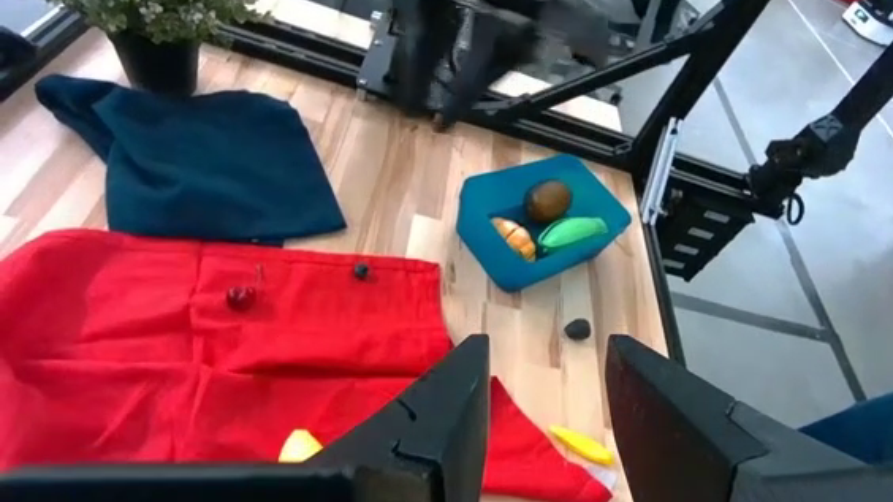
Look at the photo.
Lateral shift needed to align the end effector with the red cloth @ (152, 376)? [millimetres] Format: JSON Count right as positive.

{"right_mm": -279}

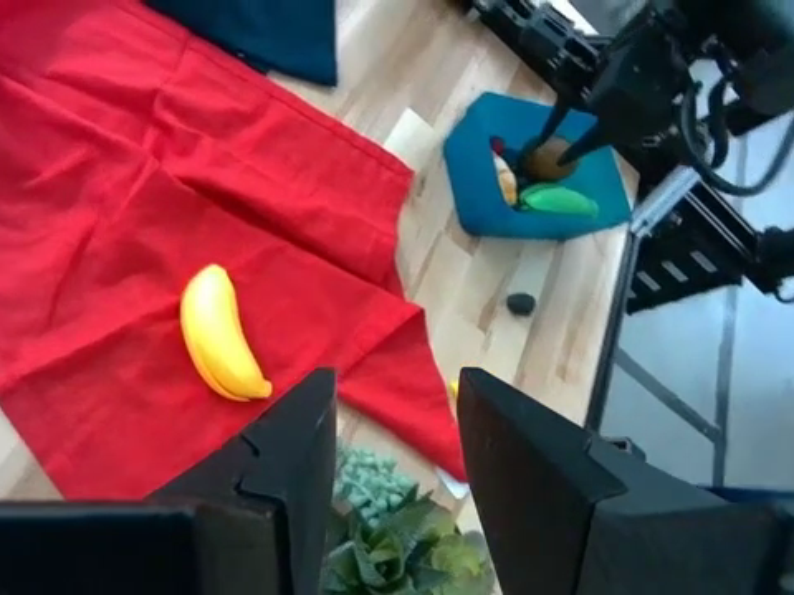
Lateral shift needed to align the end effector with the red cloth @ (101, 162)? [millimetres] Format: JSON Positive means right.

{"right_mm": -186}

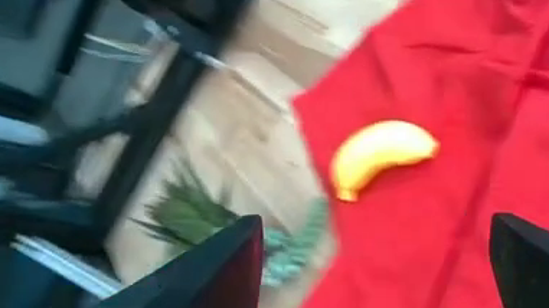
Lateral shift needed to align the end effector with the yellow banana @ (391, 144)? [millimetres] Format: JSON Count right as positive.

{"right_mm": 31}

